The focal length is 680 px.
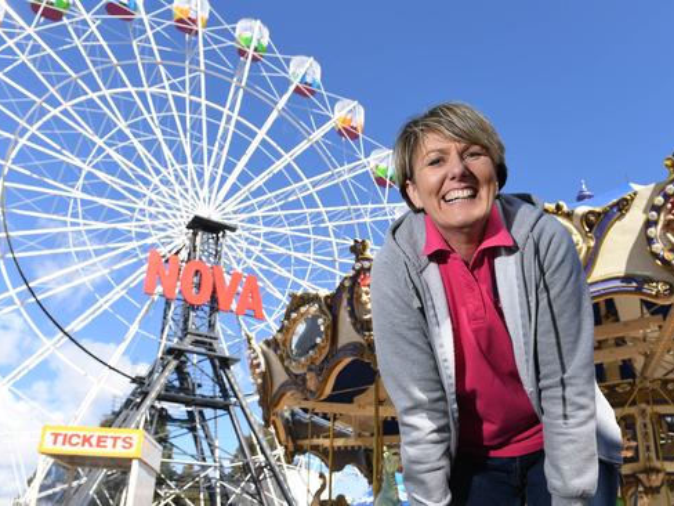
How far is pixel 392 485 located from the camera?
5.77m

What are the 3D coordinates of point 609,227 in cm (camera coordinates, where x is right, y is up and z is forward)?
(209, 20, 509)

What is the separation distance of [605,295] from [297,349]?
3538 mm

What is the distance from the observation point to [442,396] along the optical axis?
1651 millimetres

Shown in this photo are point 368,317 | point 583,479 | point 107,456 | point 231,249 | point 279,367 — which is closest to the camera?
point 583,479

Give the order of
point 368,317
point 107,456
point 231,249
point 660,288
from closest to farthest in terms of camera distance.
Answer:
1. point 660,288
2. point 368,317
3. point 107,456
4. point 231,249

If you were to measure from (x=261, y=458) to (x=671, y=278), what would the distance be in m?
18.7

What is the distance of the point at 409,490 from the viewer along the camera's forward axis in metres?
1.62

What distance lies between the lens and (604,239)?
5.09 meters

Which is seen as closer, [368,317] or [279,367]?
[368,317]

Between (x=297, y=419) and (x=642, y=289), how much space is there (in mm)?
6663

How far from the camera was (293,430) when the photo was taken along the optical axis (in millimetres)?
10500

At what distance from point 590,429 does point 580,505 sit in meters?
0.17

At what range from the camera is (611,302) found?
727 centimetres

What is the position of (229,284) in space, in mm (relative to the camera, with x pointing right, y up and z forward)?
(-3072, -895, 19842)

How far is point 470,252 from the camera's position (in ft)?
5.65

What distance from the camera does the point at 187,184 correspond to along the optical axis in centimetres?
2073

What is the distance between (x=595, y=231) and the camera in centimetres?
510

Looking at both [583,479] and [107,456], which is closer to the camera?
[583,479]

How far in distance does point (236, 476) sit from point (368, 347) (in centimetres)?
1783

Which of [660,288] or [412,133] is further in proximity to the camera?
[660,288]

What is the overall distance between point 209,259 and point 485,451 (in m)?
18.6

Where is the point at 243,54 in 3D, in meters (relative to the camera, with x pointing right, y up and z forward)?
(-3.04, 6.48, 22.50)
